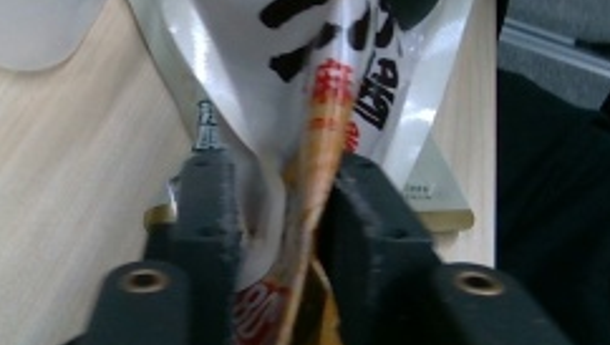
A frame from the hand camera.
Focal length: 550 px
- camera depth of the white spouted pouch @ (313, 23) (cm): 10.5
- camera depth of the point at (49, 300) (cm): 16.8
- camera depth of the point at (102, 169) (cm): 19.9
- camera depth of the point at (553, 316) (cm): 28.1
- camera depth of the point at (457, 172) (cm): 24.1
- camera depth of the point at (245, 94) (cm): 12.0
